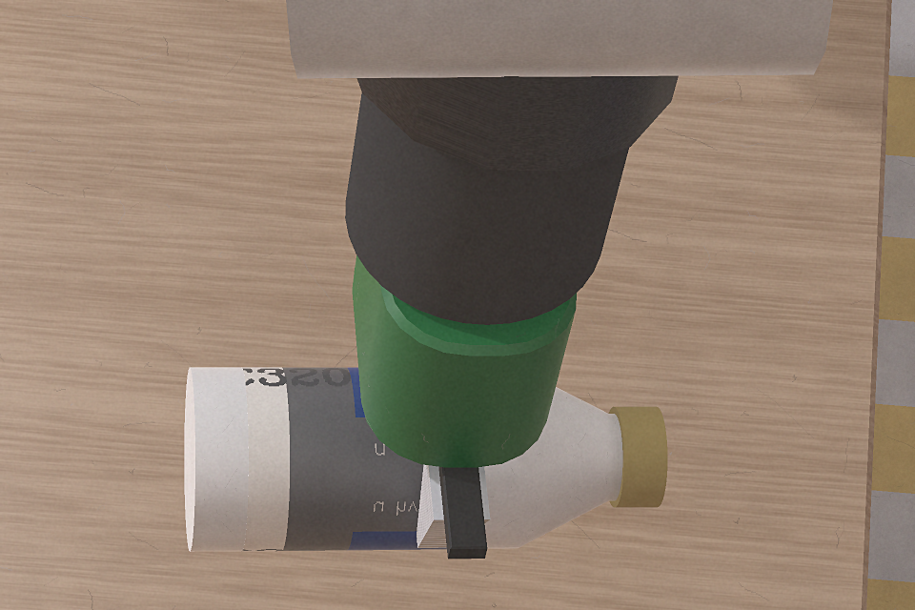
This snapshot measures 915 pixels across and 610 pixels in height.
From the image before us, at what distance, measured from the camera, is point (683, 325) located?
40.09 inches

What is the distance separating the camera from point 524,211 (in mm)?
727

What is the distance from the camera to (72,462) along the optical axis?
1003 millimetres

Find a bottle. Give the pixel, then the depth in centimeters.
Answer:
[361, 494], 84.7 centimeters

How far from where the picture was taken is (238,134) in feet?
3.428

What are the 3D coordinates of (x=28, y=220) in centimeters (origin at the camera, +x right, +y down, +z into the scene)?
(-14.9, -2.9, 103.4)

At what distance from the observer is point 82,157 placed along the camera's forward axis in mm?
1042

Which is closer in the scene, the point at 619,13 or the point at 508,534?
the point at 619,13

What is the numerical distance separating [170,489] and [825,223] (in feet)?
0.800

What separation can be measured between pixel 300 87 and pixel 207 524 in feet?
0.816

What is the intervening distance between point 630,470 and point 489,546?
0.154 ft

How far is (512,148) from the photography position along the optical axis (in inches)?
27.43

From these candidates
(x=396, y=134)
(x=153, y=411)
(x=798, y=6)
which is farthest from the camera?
(x=153, y=411)

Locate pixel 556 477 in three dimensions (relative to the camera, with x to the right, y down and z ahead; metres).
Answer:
(0.028, 0.050, 0.858)

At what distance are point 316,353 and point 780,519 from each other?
0.547 ft

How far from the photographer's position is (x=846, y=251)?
1027mm

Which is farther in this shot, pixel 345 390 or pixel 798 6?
pixel 345 390

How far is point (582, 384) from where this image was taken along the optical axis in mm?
1011
